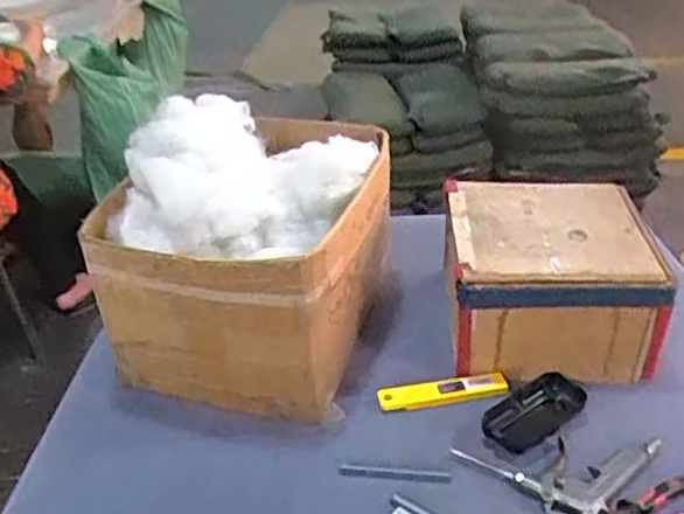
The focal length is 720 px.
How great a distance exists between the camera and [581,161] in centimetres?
182.3

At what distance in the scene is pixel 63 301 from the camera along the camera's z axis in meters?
2.283

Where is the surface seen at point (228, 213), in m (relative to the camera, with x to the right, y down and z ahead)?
(-0.108, -0.042, 0.687)

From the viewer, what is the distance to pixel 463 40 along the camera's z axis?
7.090ft

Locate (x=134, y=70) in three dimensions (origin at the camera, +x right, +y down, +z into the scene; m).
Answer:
(-0.648, -0.582, 2.252)

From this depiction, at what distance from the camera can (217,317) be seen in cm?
67.4

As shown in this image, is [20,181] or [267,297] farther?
[20,181]

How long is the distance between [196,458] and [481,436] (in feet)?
0.913

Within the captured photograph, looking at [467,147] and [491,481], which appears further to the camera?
[467,147]

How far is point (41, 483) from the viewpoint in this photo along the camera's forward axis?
0.677 meters

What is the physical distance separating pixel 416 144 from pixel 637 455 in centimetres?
125.0

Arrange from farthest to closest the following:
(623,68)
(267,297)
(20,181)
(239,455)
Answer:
(20,181), (623,68), (239,455), (267,297)

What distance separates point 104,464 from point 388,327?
33.1 centimetres

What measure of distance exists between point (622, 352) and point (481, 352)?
143 mm

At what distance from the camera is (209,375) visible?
28.72 inches

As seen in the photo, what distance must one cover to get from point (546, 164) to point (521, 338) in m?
1.132

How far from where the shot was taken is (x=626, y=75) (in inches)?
70.01

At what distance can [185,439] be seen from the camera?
0.731 metres

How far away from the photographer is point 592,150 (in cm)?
181.0

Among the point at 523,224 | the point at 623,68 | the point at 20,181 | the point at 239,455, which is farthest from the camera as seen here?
the point at 20,181

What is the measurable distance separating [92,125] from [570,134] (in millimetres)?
1650

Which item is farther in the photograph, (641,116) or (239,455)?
(641,116)

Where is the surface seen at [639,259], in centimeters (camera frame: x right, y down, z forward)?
(29.4, 0.3, 71.3)
